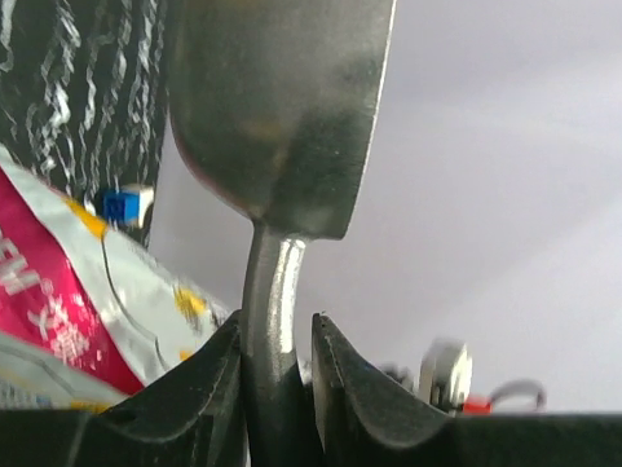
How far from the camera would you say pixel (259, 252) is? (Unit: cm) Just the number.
10.6
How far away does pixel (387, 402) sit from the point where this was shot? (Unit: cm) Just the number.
8.0
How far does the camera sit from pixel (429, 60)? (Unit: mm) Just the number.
771
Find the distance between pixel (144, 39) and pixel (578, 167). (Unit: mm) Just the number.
626
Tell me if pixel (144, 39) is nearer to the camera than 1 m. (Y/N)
Y
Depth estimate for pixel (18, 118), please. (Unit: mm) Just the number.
487
